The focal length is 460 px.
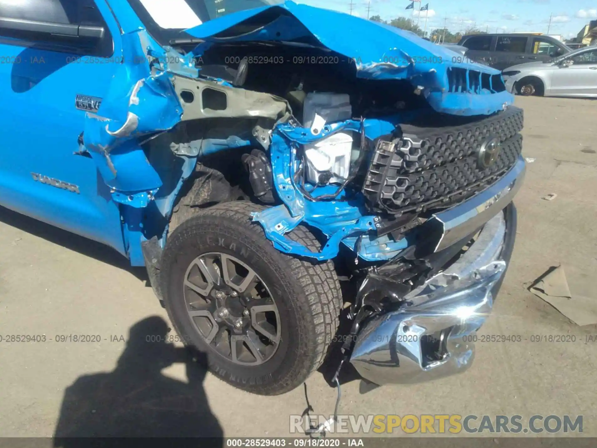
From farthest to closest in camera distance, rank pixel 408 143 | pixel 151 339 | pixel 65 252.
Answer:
pixel 65 252 → pixel 151 339 → pixel 408 143

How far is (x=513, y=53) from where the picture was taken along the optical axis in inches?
542

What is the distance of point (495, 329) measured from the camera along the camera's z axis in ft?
9.15

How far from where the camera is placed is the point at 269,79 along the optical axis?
93.1 inches

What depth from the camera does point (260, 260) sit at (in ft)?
6.48

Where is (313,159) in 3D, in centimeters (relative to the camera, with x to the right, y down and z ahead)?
(7, -29, 204)

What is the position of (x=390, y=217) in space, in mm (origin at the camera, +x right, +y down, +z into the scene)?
(404, -28, 2010)

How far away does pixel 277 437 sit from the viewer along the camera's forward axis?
2150mm

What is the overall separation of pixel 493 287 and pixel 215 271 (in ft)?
4.54

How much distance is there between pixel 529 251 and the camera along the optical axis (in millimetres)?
3648

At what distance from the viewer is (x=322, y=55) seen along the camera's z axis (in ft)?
7.24

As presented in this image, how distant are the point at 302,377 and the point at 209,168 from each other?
119 cm

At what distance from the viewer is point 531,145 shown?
6.81 m

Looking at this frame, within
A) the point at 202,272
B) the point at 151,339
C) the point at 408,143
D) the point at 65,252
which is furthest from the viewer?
the point at 65,252

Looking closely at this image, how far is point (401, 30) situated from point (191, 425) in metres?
2.23

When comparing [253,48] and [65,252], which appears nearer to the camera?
[253,48]

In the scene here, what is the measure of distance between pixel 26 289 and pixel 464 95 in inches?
116

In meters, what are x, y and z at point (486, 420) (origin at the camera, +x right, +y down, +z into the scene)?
(0.92, 0.96, 2.24)

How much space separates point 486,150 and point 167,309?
6.04 ft

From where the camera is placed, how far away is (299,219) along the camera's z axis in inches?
78.7

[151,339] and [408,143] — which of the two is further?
[151,339]

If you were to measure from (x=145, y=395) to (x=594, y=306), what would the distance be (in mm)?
2816

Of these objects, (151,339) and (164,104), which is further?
(151,339)
